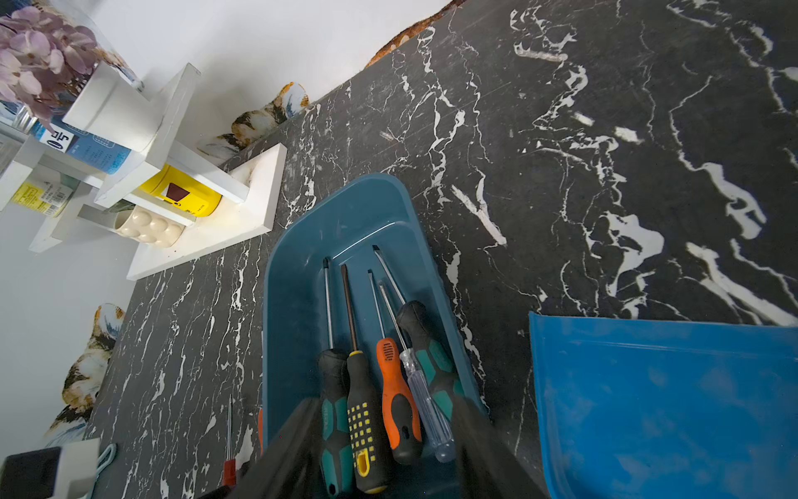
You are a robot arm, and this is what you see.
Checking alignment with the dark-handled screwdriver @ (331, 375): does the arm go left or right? Left
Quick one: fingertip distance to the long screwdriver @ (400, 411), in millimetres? 127 mm
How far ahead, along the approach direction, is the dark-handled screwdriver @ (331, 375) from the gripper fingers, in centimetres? 11.8 cm
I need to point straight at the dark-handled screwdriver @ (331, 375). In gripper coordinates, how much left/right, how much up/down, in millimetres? 53 mm left / 118 mm down
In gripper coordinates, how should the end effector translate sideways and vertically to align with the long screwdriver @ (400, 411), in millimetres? 9 mm right / 102 mm down
